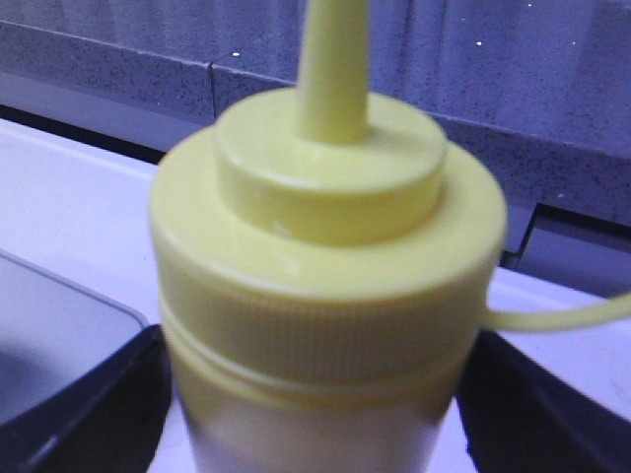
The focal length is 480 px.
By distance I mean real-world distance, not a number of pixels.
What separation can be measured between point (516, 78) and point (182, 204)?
0.332m

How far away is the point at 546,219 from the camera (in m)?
0.305

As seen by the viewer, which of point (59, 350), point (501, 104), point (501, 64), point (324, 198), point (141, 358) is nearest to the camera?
point (324, 198)

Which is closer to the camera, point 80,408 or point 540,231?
point 80,408

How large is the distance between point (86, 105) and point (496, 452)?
0.435 meters

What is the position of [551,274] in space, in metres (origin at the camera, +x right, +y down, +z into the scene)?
(0.156, 0.032, 0.320)

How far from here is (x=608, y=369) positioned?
25.8 centimetres

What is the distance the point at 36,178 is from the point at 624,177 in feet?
1.327

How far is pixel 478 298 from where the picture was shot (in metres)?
0.078

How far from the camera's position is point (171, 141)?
1.336 feet

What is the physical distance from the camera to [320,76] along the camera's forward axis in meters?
0.062

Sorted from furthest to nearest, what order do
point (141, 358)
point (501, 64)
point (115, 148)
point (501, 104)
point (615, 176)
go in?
point (115, 148)
point (501, 64)
point (501, 104)
point (615, 176)
point (141, 358)

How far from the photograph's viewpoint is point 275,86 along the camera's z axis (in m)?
0.323

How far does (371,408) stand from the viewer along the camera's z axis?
7.1 cm

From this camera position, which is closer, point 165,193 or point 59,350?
point 165,193

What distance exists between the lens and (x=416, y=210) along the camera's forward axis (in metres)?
0.065

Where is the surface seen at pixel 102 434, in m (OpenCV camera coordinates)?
(-0.034, 0.034, 0.079)

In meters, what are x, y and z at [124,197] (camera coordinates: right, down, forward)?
(-0.143, -0.021, 0.373)

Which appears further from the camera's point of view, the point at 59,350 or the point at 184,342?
the point at 59,350

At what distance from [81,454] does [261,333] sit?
0.115 feet

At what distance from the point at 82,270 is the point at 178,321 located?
0.264m

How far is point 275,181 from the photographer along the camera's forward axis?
6.1cm

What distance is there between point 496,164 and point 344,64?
244mm
